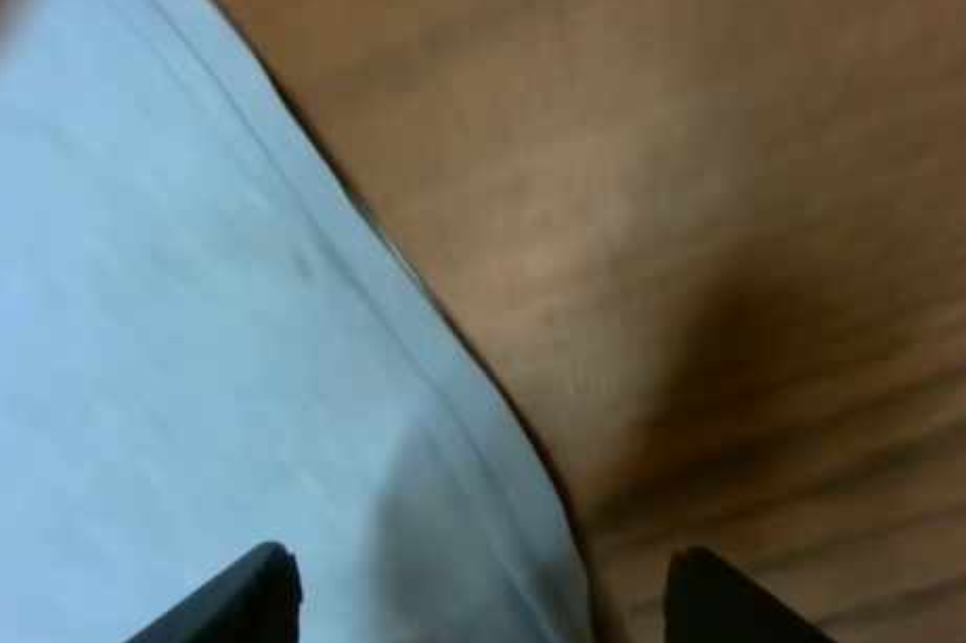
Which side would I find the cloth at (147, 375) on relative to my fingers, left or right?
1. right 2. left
2

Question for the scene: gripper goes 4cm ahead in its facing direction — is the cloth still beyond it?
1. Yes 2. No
1

